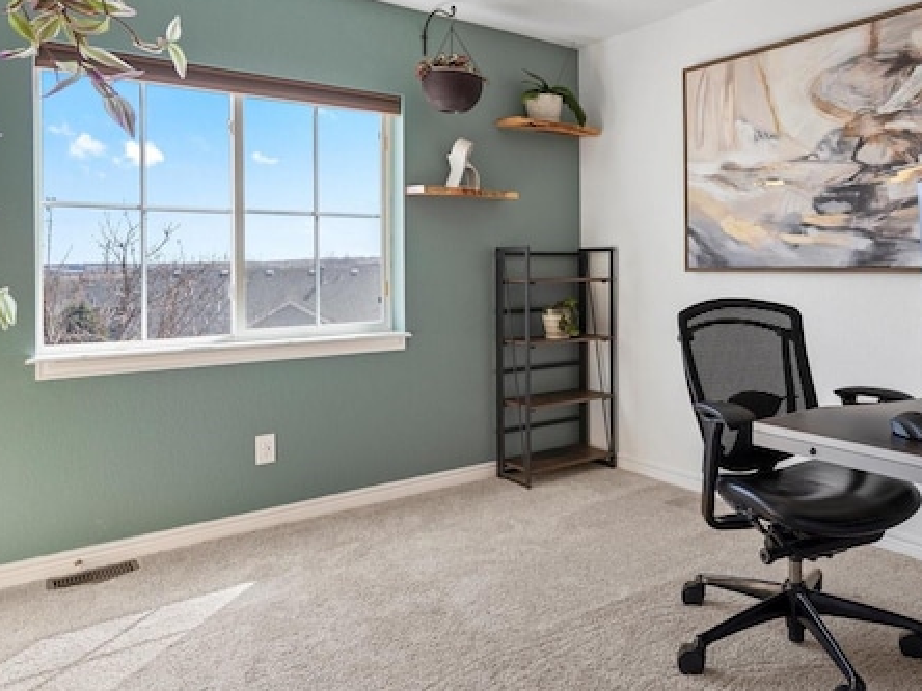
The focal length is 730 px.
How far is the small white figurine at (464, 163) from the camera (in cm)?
358.4
